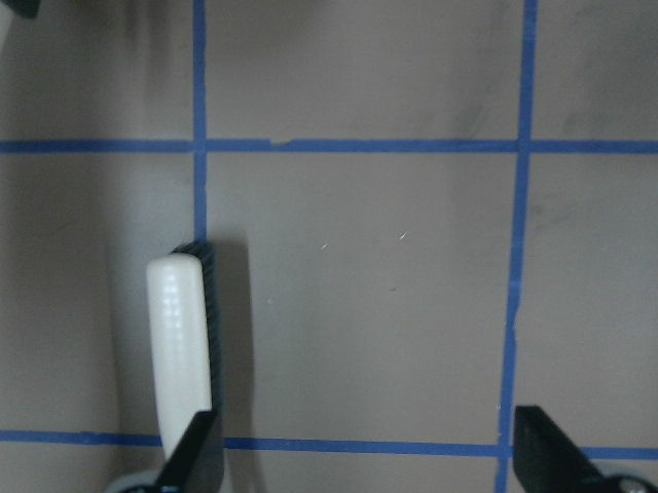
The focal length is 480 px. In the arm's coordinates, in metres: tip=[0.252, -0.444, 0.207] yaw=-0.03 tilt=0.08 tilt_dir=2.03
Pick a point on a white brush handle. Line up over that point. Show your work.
White brush handle: pixel (175, 277)
Going straight down, the gripper lands at: (358, 310)
Offset right in the image ≈ -0.124 m
Offset up in the image ≈ 0.034 m
Image right, in the arm's axes = (cos(yaw), sin(yaw)) = (cos(-0.03), sin(-0.03)) = (1.000, -0.030)
Image up, in the arm's axes = (-sin(yaw), cos(yaw)) = (0.030, 1.000)
Move = offset right · image right + offset up · image up = -0.124 · (1.000, -0.030) + 0.034 · (0.030, 1.000) = (-0.123, 0.038) m
New position = tip + move = (0.252, -0.444) + (-0.123, 0.038) = (0.129, -0.406) m
Distance to move = √((-0.123)² + 0.038²) = 0.129 m
Already lined up (within 0.02 m)? 0.129 ≥ 0.02, so no
